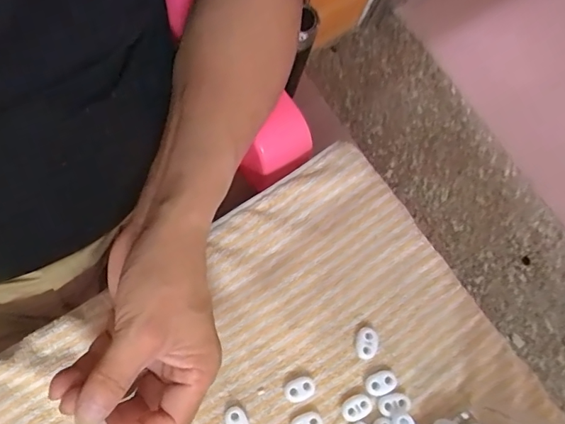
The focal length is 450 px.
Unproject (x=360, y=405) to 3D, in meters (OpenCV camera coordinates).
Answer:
(0.054, 0.137, 0.320)

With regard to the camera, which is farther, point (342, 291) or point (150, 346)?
point (342, 291)

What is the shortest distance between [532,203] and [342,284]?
0.773m

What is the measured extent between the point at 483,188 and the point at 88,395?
2.934ft

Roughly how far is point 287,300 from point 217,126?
0.447 ft

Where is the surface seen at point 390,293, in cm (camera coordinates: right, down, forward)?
(7.9, 6.2, 34.8)

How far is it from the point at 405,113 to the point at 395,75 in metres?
0.090

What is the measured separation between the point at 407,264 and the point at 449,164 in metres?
0.663

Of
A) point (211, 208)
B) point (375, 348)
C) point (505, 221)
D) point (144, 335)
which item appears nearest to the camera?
point (144, 335)

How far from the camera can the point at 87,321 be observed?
0.991ft

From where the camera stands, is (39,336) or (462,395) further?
(462,395)

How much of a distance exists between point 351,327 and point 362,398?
5.0 cm

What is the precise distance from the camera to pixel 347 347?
334mm

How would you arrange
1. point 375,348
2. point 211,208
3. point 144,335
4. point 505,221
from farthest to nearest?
point 505,221 → point 375,348 → point 211,208 → point 144,335

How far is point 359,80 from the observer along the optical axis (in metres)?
0.987

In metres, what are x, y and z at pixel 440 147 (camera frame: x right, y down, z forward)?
(0.308, -0.125, 0.974)

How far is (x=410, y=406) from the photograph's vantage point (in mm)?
326

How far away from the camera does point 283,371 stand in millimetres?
321

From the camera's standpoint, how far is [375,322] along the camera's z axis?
1.124ft

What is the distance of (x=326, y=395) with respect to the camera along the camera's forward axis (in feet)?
1.056

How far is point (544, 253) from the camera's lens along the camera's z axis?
93.7 centimetres

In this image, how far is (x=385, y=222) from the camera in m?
0.365
